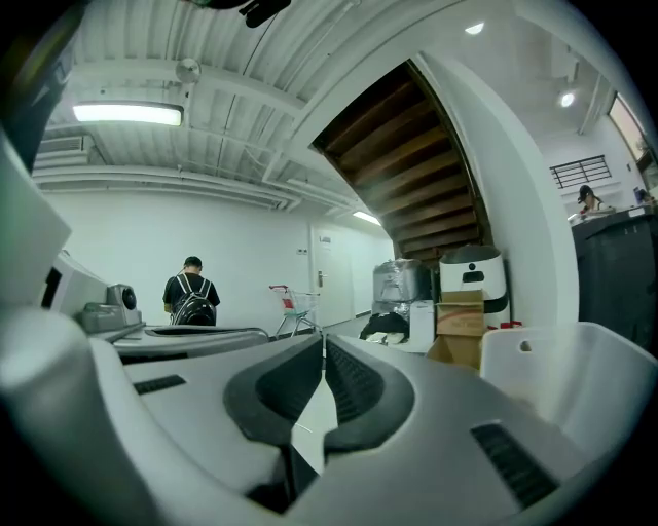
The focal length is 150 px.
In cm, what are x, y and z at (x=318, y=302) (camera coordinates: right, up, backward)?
(-15.3, -83.3, -286.1)

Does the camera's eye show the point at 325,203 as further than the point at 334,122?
Yes

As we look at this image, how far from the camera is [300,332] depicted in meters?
2.522

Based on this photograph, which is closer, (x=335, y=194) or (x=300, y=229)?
(x=335, y=194)

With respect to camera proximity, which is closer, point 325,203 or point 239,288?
point 239,288

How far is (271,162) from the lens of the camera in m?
1.568

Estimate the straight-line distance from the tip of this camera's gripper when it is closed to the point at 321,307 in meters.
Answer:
2.921

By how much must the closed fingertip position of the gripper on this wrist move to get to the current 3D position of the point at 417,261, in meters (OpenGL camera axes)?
(0.989, 0.021, -1.418)

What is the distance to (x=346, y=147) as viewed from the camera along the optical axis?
1.556m

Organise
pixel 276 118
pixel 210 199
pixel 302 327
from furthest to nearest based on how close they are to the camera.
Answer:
1. pixel 302 327
2. pixel 210 199
3. pixel 276 118

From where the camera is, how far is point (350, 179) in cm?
181.0

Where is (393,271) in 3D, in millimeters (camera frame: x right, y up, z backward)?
(687, -137, -1517)

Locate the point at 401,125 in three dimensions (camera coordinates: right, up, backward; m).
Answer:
(0.688, 1.216, -1.082)

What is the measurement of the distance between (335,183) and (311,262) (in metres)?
1.488

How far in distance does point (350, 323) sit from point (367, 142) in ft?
10.103

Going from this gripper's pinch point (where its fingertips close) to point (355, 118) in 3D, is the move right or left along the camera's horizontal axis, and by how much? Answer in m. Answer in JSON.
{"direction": "right", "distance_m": 0.293}

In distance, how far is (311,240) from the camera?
297.0cm

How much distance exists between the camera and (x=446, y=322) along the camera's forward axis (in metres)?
0.834

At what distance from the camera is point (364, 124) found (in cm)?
123.6

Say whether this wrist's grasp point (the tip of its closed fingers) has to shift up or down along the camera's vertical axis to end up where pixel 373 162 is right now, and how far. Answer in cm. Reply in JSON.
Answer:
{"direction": "up", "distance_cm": 116.0}

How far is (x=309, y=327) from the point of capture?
8.671ft

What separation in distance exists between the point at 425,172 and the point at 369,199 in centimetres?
75.9

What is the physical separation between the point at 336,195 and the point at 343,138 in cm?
107.9

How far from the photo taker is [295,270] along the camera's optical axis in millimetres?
2680

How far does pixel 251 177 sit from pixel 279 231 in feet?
3.254

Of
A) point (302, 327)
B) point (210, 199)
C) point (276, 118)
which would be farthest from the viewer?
point (302, 327)

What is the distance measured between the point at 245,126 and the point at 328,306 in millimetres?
3096
